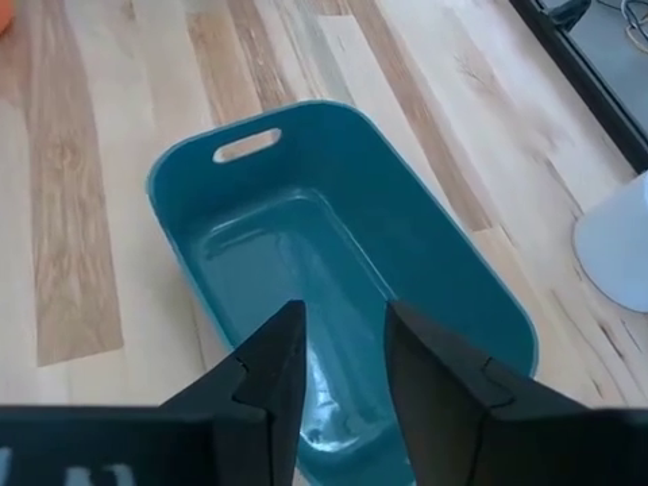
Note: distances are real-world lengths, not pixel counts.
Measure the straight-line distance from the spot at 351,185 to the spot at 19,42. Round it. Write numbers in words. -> Thirty centimetres
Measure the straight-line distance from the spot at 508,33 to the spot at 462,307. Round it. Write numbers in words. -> Forty-one centimetres
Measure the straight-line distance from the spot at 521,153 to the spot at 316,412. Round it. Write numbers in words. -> Thirty-two centimetres
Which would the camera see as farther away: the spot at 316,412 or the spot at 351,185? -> The spot at 351,185
